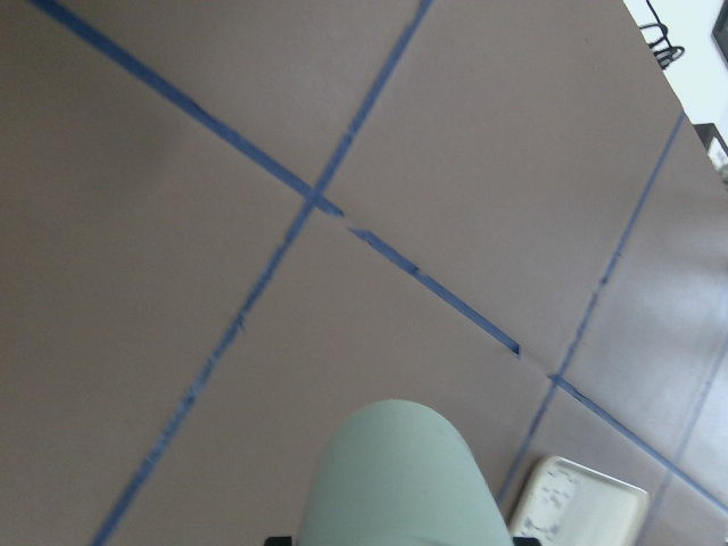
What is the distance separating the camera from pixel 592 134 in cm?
60.0

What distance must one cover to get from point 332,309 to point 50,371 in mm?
202

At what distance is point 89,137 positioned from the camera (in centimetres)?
31.8

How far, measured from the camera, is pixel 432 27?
453 millimetres

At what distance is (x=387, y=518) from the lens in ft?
0.405

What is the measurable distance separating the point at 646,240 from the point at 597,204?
5.09 inches

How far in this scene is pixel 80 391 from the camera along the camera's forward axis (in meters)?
0.335

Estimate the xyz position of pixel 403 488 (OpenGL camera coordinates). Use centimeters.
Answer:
(1.0, -5.3, -13.2)

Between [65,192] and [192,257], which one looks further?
[192,257]

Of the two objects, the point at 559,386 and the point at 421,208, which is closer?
the point at 421,208

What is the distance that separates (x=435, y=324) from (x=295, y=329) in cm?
14.9

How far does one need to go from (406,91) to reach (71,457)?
36.8cm

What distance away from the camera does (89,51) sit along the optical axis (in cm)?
31.3

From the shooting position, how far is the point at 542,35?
1.743ft

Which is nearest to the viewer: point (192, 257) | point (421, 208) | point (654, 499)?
point (192, 257)

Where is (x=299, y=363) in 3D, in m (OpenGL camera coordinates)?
(-0.052, -0.070, -0.424)

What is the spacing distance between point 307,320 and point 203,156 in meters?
0.147

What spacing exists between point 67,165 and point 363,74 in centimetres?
22.6

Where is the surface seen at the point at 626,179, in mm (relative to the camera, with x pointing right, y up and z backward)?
(322, 120, -651)

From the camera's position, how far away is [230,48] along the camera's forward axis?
35.9cm

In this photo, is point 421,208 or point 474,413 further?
point 474,413

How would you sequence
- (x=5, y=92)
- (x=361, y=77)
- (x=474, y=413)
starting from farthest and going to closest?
1. (x=474, y=413)
2. (x=361, y=77)
3. (x=5, y=92)

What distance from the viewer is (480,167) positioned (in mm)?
507
